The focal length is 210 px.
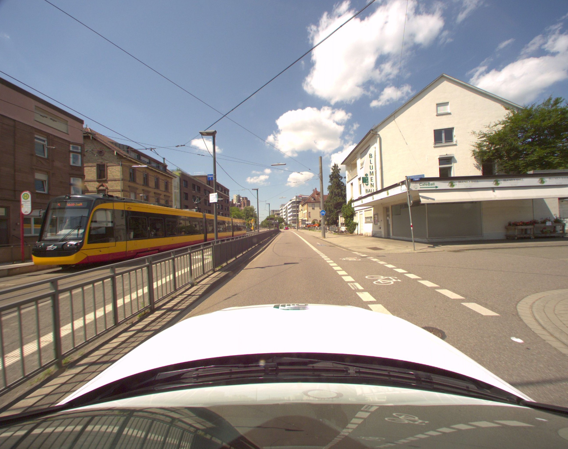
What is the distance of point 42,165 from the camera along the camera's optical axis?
66.6 feet

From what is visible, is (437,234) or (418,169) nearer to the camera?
(437,234)

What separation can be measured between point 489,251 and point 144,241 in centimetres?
1773

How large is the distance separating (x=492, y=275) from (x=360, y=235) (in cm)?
1958

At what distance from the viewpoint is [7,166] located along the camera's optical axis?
17825 millimetres

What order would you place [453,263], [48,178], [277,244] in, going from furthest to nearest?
[48,178]
[277,244]
[453,263]

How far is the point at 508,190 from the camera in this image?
11.1m

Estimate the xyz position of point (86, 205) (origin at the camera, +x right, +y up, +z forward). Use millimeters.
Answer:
(-8980, 759, 9494)

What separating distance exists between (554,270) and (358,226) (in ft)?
65.9

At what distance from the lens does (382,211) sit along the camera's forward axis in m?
19.1

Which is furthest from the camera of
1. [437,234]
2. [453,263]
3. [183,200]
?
[183,200]

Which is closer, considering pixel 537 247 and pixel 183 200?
pixel 537 247

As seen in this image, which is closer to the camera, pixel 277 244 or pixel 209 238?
pixel 277 244

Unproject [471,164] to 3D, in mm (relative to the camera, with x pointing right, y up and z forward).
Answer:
(15546, 4919, 17964)

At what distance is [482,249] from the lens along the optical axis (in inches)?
404

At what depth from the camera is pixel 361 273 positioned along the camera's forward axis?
6.22 m

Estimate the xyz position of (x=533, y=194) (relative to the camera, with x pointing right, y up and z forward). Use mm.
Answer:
(12734, 1463, 11028)

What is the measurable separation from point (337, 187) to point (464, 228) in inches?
1485

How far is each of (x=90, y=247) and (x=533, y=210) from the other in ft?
80.0

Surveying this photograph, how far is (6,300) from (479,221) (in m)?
20.7

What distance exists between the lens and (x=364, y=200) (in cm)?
1755

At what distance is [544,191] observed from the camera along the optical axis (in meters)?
11.1

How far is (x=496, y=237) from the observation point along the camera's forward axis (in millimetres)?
13232
